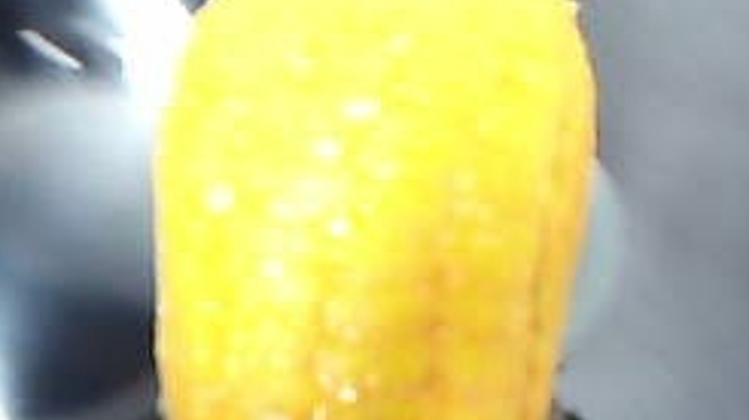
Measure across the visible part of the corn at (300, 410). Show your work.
Real span: about 3.0 cm
Endpoints: (166, 409), (547, 413)
Span in pixels = sqrt((547 - 166)^2 + (413 - 409)^2) = 381 px
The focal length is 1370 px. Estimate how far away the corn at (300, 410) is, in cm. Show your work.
Distance from the camera = focal length * real span / span in pixels = 1370 * 3.0 / 381 = 10.8 cm
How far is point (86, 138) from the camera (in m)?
0.430
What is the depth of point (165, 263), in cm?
10.9
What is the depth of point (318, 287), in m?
0.098
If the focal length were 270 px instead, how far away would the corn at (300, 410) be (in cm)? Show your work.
Distance from the camera = focal length * real span / span in pixels = 270 * 3.0 / 381 = 2.1 cm
